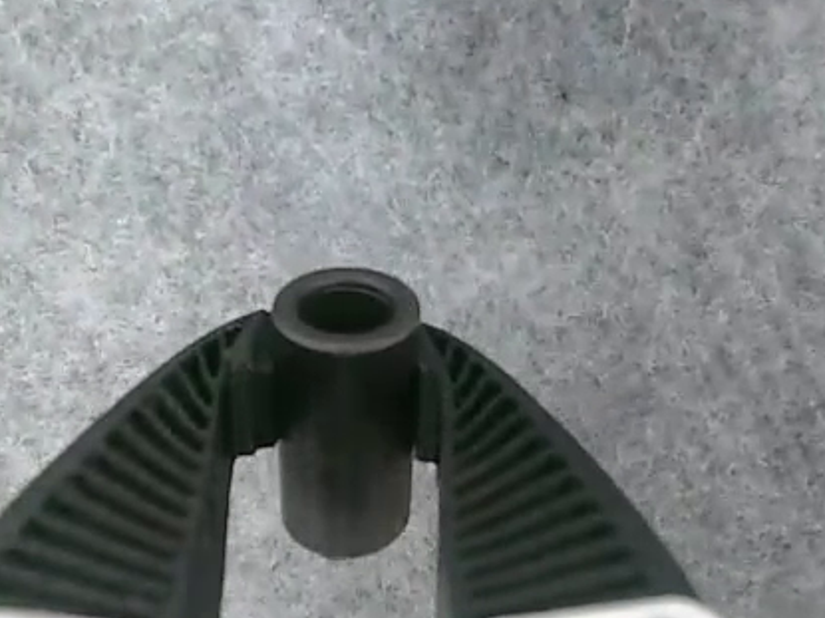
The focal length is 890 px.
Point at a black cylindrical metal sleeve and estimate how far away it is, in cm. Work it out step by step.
Position in the image: (334, 432)
Endpoints: (346, 269), (346, 557)
Span in pixels = 557 - 269 = 288 px
Real span ≈ 4.2 cm
Distance = focal length × real span / span in pixels = 890 × 4.2 / 288 = 13.0 cm
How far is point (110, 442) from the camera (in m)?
0.10
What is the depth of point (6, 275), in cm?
21.5
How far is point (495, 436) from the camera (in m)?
0.10
